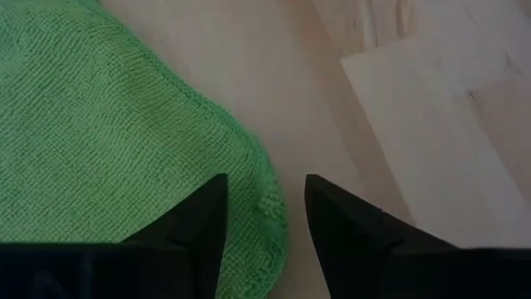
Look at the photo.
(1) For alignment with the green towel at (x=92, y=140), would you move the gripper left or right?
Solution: Relative to my fingers, the green towel is on my left.
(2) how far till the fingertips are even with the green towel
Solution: The approach depth from the fingertips to the green towel is about 16 millimeters.
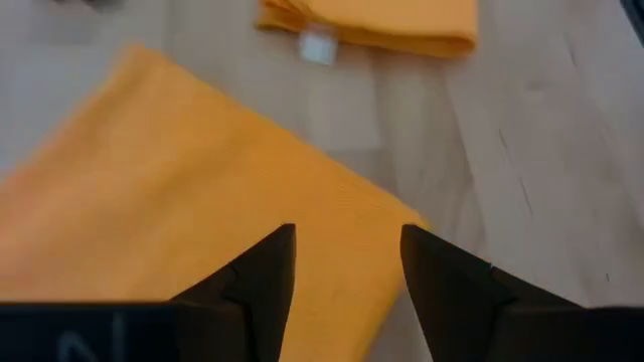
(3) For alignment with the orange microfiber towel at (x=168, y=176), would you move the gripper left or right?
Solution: Relative to my fingers, the orange microfiber towel at (x=168, y=176) is on my left.
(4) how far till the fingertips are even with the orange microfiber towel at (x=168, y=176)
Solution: The approach depth from the fingertips to the orange microfiber towel at (x=168, y=176) is about 65 millimeters.
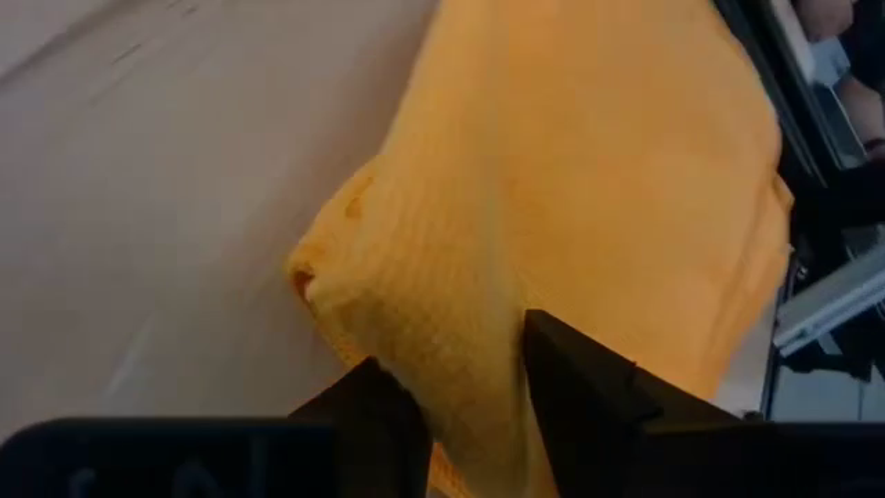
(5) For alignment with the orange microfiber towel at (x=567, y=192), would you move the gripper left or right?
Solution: Relative to my fingers, the orange microfiber towel is on my right.
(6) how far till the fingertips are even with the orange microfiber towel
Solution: The approach depth from the fingertips to the orange microfiber towel is about 57 millimeters.
